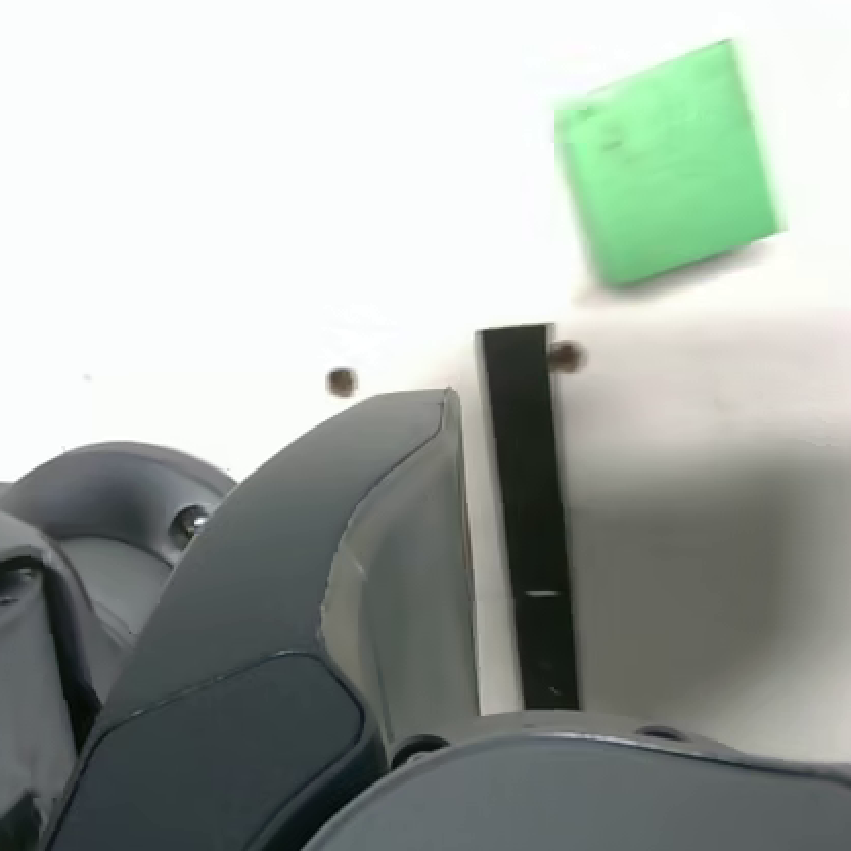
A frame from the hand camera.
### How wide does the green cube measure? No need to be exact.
4 cm

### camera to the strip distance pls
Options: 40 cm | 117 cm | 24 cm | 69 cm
24 cm

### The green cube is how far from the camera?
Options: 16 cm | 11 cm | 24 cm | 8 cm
16 cm

